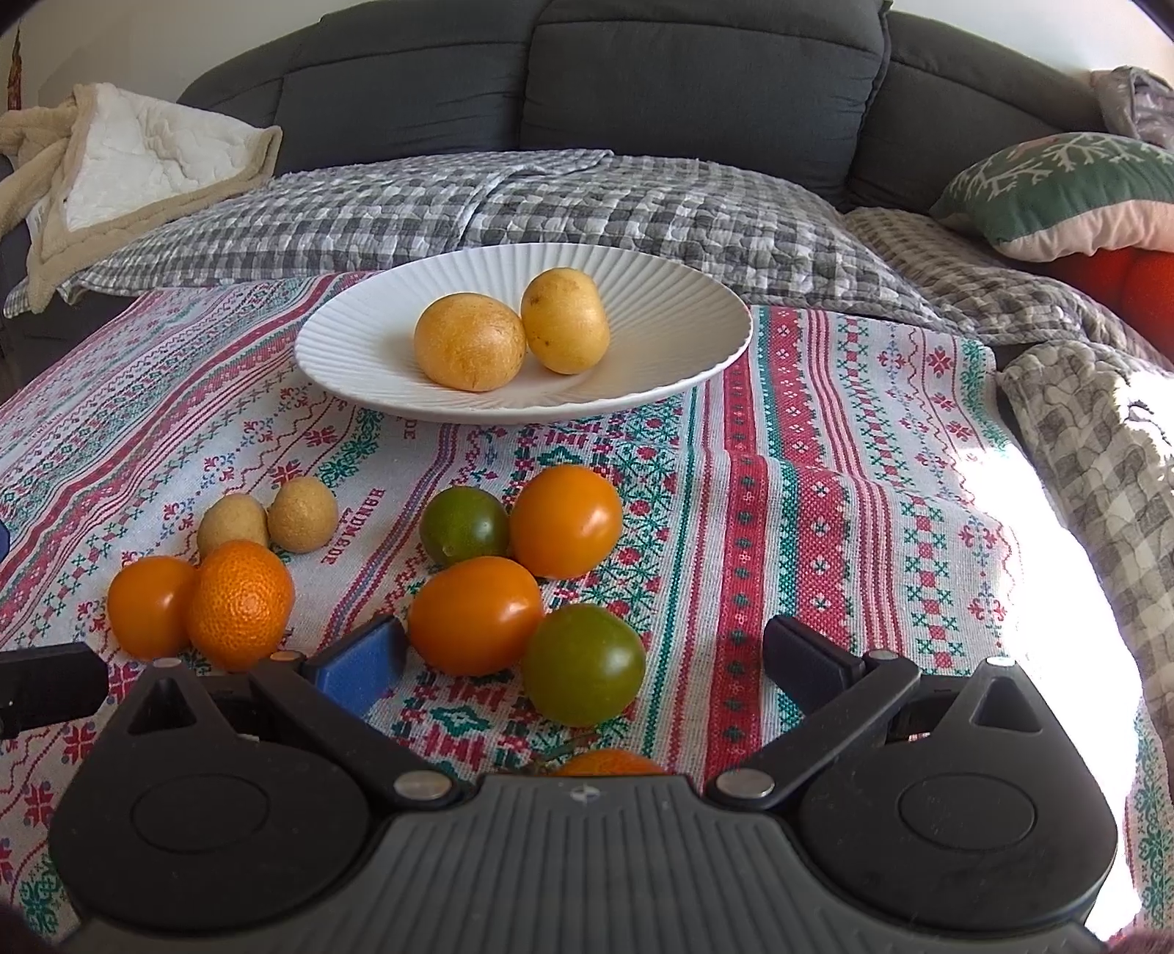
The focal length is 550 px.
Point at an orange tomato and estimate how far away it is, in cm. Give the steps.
Pixel: (475, 617)
Edges: (444, 671), (505, 558)
Span in the image = sqrt((505 - 444)**2 + (671 - 558)**2) = 128 px
Physical span ~ 3.3 cm
Depth = focal length * physical span / span in the image = 550 * 3.3 / 128 = 14.2 cm
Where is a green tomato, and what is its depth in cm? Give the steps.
Pixel: (585, 657)
Edges: (530, 640), (636, 694)
Span in the image = sqrt((636 - 530)**2 + (694 - 640)**2) = 119 px
Physical span ~ 2.8 cm
Depth = focal length * physical span / span in the image = 550 * 2.8 / 119 = 12.9 cm
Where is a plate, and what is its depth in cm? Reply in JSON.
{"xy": [679, 326], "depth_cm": 25.6}
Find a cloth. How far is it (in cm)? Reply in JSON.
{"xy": [845, 481], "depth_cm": 18.4}
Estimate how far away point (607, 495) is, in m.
0.16
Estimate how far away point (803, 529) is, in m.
0.18
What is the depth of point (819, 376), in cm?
26.8
